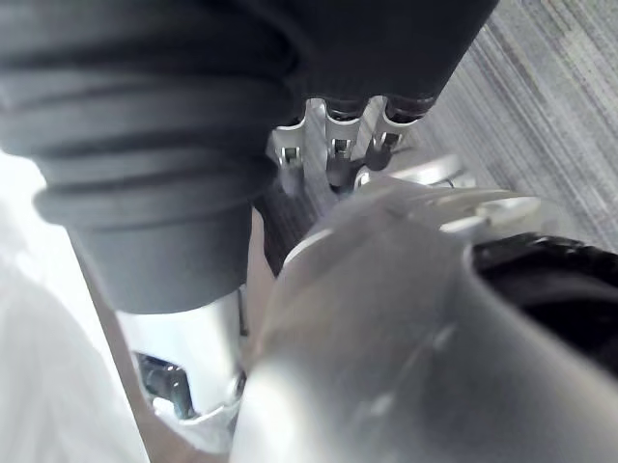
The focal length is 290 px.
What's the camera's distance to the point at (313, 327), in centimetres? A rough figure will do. Approx. 10 centimetres
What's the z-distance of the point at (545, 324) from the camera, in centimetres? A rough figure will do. Approx. 7 centimetres
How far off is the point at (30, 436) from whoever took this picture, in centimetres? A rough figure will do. Approx. 16 centimetres
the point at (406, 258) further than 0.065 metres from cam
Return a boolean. True
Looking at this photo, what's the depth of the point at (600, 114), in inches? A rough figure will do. Approx. 19 inches
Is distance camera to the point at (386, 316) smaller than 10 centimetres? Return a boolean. True
